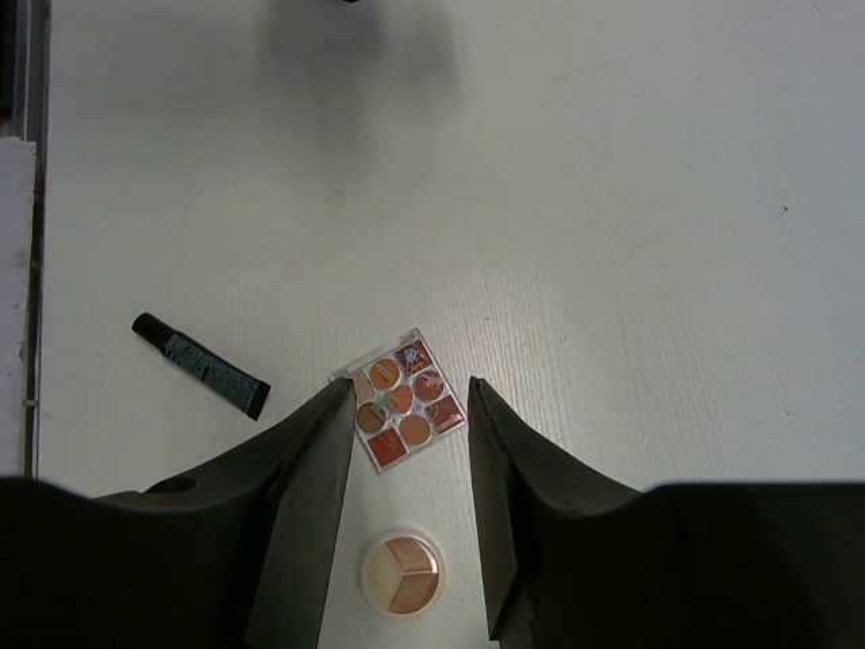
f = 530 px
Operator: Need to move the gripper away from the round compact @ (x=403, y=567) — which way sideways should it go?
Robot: right
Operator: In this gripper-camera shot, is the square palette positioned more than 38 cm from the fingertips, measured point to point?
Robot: no
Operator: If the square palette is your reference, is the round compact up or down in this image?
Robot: down
